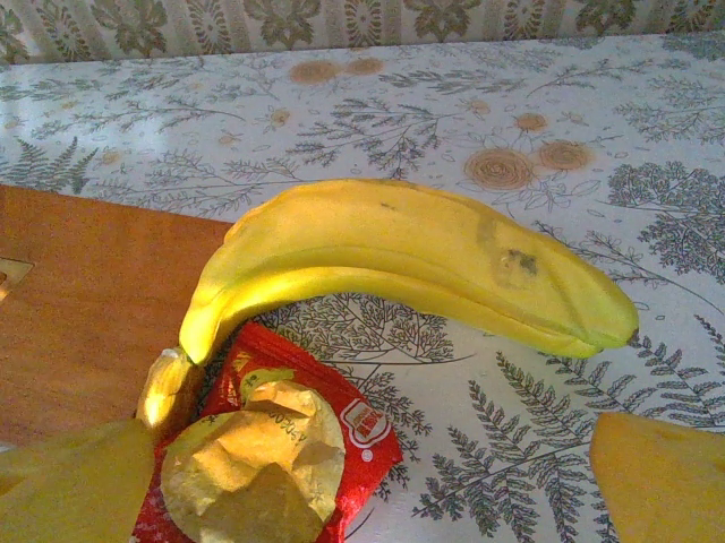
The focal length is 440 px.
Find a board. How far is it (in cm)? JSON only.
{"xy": [79, 317], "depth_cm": 18.8}
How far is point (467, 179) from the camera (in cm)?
25.7
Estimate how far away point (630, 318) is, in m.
0.14
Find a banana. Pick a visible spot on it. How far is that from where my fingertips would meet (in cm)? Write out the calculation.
Where the fingertips would meet: pixel (371, 439), depth ≈ 9.3 cm
Banana: pixel (397, 255), depth ≈ 15.9 cm
Ahead = object depth - fingertip depth = 15.9 - 9.3 = 6.6 cm
Right of the fingertips ≈ 1.0 cm
Down from the fingertips ≈ -4.1 cm
Straight-line distance = √(ahead² + right² + down²) = √(6.6² + 1.0² + (-4.1)²) = 7.8 cm
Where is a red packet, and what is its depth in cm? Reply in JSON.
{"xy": [363, 424], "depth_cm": 14.8}
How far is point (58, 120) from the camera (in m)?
0.33
